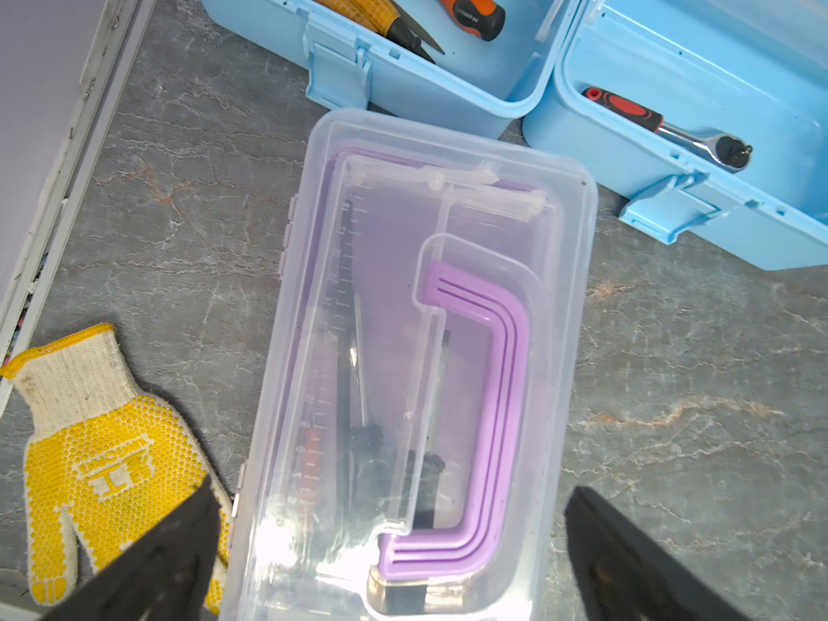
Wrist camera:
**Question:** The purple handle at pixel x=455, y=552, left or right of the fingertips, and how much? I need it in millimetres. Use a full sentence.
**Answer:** Lining my fingers up with the purple handle at pixel x=455, y=552 takes a sideways move of 32 mm right.

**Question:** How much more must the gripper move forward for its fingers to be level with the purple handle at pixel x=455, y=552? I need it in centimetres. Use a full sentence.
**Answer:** For the fingertips to be even with the purple handle at pixel x=455, y=552, the arm must advance 3.2 cm.

